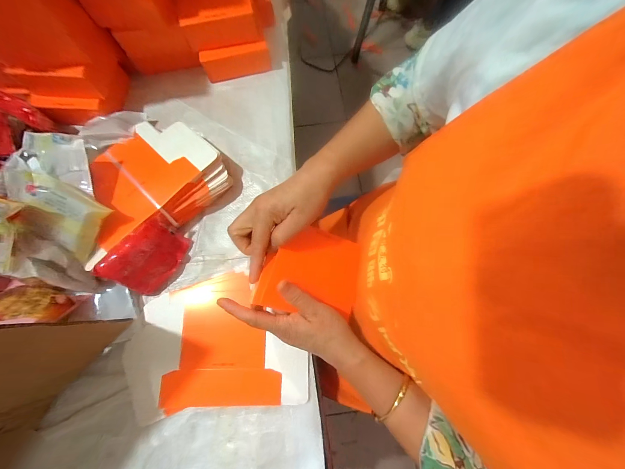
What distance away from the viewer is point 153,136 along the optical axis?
1.390 ft

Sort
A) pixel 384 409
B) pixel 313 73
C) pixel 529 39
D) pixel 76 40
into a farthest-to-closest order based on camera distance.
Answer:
pixel 313 73, pixel 76 40, pixel 384 409, pixel 529 39

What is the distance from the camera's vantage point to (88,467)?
35.1cm

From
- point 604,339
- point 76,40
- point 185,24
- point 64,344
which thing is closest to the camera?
point 604,339

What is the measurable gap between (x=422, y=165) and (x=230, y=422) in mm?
416

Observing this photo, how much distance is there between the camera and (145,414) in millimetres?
371

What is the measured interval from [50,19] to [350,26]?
1.374 meters

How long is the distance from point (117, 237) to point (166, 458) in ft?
1.020

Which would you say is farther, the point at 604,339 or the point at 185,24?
the point at 185,24

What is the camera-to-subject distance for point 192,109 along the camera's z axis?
0.495 meters

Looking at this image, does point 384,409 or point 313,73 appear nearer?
point 384,409

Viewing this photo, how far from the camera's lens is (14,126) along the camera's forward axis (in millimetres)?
424

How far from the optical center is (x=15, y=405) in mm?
315

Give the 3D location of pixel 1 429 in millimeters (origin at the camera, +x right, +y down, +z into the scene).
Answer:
(-364, 228, 307)

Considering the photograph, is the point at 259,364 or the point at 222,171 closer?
the point at 259,364

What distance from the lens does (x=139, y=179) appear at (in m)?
0.400

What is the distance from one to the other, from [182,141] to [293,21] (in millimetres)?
1275

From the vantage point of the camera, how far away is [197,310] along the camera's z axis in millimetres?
403

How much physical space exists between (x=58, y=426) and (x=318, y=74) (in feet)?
4.628

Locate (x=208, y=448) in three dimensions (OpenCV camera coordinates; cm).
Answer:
(-14.4, 29.7, 36.3)

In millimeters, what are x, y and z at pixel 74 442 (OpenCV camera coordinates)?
(-325, 284, 359)

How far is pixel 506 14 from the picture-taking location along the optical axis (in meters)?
0.191

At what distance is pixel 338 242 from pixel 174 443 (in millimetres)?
359
